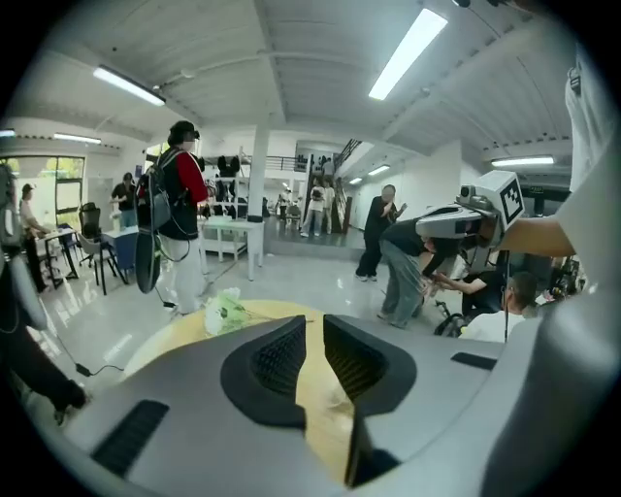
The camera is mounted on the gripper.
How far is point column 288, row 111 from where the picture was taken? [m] 2.19
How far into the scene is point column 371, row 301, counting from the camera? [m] 1.78
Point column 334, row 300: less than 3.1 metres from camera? yes
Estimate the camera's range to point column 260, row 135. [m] 2.41
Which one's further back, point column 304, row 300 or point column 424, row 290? point column 304, row 300
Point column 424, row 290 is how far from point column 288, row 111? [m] 3.44
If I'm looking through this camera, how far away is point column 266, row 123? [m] 2.34
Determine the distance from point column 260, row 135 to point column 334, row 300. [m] 3.22
